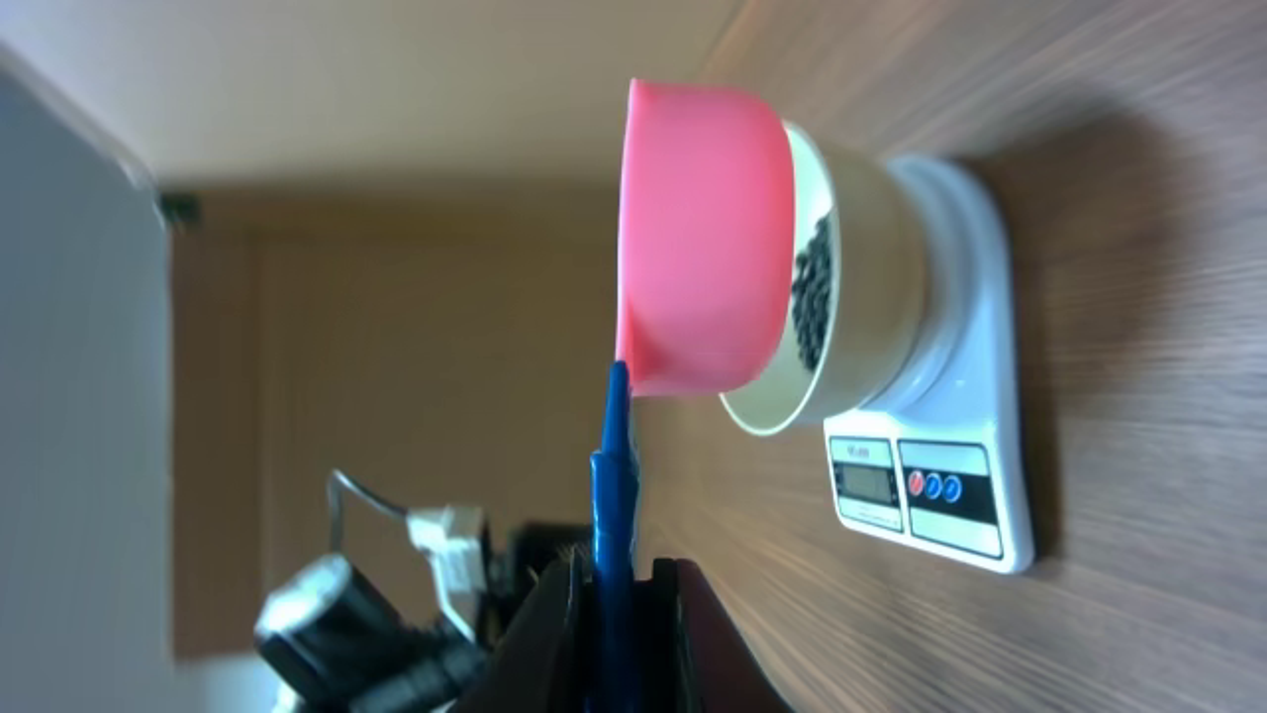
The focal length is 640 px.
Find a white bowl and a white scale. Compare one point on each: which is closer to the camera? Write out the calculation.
White bowl: pixel (846, 189), depth ~ 28.6 cm
White scale: pixel (925, 446), depth ~ 33.9 cm
Compare the depths: 28.6 < 33.9
Closer: white bowl
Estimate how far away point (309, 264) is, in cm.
103.0
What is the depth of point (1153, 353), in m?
0.24
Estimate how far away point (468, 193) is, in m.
1.08
